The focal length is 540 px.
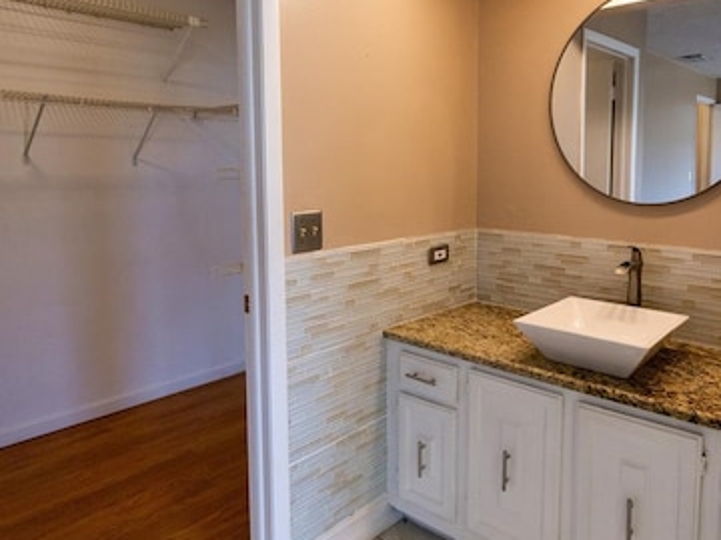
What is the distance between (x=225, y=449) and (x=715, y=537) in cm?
222

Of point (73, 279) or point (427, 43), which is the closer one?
point (427, 43)

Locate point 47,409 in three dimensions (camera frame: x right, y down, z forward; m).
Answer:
(-1.54, 0.68, 3.12)

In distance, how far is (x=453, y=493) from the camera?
76.1 inches

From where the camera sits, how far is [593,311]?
73.8 inches

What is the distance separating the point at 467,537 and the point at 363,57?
1.71 metres

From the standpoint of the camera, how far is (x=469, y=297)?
7.84 feet

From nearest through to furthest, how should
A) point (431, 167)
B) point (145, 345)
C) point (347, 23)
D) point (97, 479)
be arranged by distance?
point (347, 23) → point (431, 167) → point (97, 479) → point (145, 345)

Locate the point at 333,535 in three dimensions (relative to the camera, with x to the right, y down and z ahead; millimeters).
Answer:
(-68, 919, 2043)

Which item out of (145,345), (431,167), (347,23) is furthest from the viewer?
(145,345)

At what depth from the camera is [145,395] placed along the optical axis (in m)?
3.46

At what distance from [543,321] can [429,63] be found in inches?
43.9

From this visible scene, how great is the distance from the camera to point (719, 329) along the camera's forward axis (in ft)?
5.55

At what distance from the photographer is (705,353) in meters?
1.68

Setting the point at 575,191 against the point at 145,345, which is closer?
the point at 575,191

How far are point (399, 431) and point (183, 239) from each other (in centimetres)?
200

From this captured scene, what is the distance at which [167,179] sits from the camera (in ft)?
11.0

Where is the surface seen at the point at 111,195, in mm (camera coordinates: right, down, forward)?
(-1308, -429, 3151)

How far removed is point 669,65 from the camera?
67.4 inches

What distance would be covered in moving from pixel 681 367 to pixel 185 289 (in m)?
2.83

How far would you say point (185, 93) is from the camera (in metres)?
3.31

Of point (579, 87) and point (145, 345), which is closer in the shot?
point (579, 87)

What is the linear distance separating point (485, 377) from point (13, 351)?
2376mm
